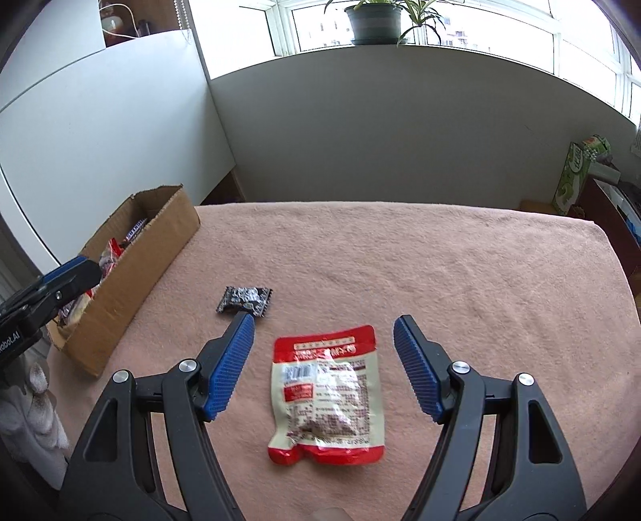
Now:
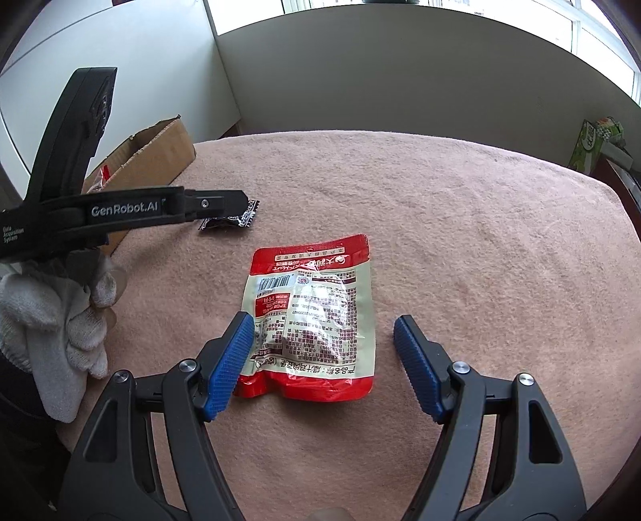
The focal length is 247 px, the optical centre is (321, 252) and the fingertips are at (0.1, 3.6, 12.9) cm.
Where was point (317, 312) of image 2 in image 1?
[336, 398]
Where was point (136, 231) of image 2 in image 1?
[151, 304]
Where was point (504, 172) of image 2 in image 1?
[495, 238]
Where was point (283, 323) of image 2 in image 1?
[311, 410]
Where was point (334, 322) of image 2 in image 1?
[350, 404]
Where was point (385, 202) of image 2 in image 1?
[387, 288]
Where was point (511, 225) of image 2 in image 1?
[499, 297]
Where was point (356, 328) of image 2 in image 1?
[368, 408]
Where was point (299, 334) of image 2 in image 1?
[324, 417]
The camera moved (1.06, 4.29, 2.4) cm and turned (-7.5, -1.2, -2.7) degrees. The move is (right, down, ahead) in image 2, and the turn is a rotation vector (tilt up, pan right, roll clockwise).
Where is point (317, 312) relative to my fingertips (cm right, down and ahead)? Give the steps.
In image 1: (336, 398)
Lens distortion: too large to triangulate
Depth by eye ≈ 12.0 cm
Right of the camera = (x − centre x) × depth / focal length = (317 − 321) × 12.0 / 247 = -0.2 cm
Down from the camera = (y − centre y) × depth / focal length = (312 − 252) × 12.0 / 247 = 2.9 cm
Offset = (right, down, depth) − fingertips = (-0.2, 2.9, 12.0) − (0.1, 3.6, 12.9) = (-0.3, -0.7, -0.9) cm
Between the fingers? yes
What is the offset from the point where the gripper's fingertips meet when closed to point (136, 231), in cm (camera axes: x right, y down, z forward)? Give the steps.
In image 1: (151, 304)
Lens distortion: too large to triangulate
Depth by eye ≈ 21.0 cm
Right of the camera ≈ -19.9 cm
Down from the camera ≈ -2.3 cm
Offset = (right, down, depth) − fingertips = (-19.9, -2.3, 21.0) − (0.1, 3.6, 12.9) = (-20.0, -5.9, 8.1) cm
Between the fingers? no
